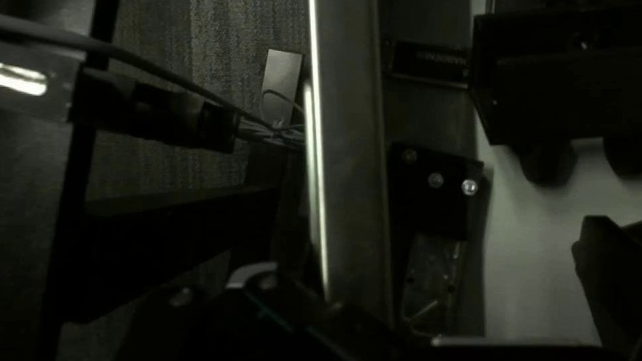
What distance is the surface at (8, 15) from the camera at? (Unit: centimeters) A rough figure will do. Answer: 17 cm
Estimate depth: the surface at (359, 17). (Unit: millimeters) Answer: 138 mm
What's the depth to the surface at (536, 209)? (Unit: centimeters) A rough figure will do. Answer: 19 cm
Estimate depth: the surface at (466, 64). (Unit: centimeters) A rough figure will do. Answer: 18 cm
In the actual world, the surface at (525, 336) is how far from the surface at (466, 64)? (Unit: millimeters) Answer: 111 mm
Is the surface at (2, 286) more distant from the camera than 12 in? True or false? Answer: False
